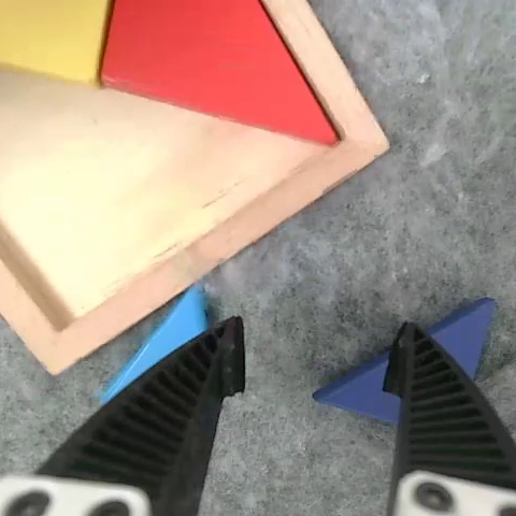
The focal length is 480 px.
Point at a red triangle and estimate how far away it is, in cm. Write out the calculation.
Location: (208, 56)
Opposite edges: (110, 25), (303, 75)
Size in pixels = √((303 − 110)² + (75 − 25)²) = 199 px
True size ≈ 5.6 cm
Distance from the camera = focal length × true size ÷ size in pixels = 480 × 5.6 ÷ 199 = 13.5 cm
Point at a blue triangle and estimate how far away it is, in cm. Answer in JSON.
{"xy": [358, 392], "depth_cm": 15.5}
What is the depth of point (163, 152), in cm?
14.7
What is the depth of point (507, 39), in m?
0.154
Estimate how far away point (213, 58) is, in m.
0.141
